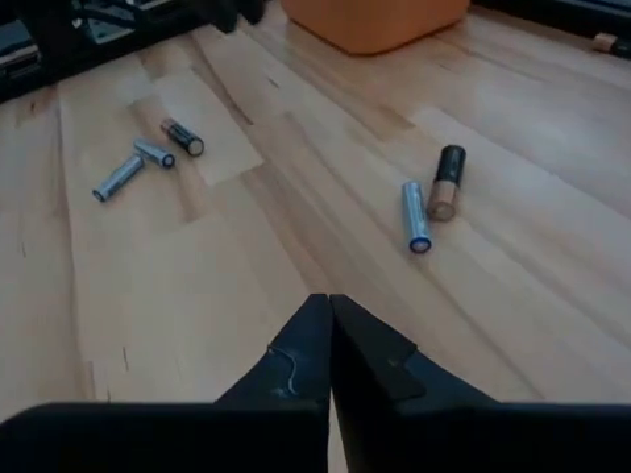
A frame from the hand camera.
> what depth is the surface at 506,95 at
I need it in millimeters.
290
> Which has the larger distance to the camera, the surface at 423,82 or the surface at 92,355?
surface at 423,82
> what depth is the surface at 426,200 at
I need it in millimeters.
234
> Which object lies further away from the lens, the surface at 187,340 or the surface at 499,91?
surface at 499,91
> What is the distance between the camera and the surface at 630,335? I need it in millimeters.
167
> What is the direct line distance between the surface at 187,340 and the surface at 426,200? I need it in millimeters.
141
